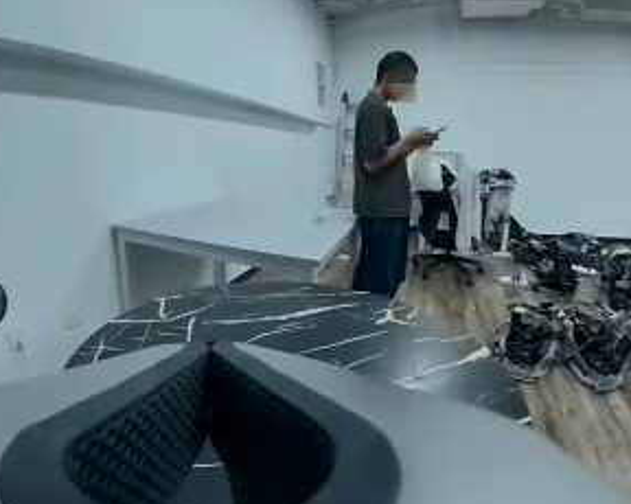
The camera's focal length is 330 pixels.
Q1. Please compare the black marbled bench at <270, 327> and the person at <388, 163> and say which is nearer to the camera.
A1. black marbled bench

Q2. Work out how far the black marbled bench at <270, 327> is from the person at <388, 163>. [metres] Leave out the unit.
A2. 1.04

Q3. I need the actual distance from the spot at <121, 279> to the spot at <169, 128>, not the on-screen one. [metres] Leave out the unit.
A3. 0.87

